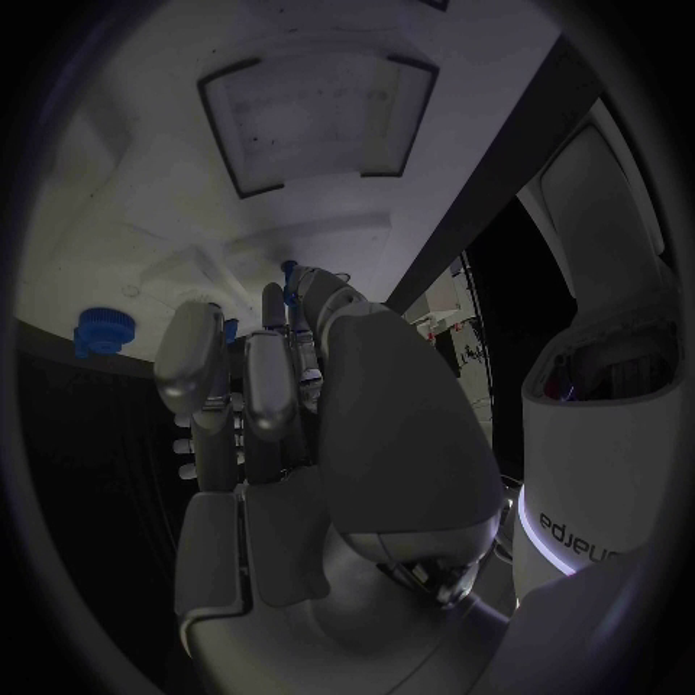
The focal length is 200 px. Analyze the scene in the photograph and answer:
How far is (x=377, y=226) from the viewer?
12.0 cm

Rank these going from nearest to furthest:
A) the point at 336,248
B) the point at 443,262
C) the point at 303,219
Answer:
1. the point at 303,219
2. the point at 336,248
3. the point at 443,262

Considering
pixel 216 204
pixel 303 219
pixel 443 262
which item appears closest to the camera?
pixel 216 204

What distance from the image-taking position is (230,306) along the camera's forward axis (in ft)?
0.529

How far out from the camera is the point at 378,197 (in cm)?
10.2

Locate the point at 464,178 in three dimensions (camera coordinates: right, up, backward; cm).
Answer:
(7.9, 8.8, -9.4)

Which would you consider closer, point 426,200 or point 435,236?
point 426,200

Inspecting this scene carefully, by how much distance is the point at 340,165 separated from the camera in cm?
6.2

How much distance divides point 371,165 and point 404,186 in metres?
0.045

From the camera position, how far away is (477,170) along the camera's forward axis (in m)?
0.087

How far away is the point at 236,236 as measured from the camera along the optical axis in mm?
101

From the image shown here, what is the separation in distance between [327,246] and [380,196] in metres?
0.044

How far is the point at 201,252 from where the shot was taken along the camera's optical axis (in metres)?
0.099

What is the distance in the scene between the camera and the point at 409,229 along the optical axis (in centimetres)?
13.7

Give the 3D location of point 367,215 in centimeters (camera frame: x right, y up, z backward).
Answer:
(1.5, 6.7, -11.3)

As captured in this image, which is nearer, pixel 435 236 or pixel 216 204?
pixel 216 204

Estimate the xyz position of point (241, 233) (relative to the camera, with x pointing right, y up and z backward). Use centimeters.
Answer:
(-6.1, 5.5, -10.0)

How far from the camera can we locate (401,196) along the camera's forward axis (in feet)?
0.341

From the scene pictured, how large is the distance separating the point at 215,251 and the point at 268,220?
40 mm

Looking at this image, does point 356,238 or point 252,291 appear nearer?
point 356,238

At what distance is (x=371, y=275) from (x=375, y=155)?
0.126 m

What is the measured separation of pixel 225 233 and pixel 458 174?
0.145 m

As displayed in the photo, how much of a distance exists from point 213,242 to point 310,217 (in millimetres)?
61
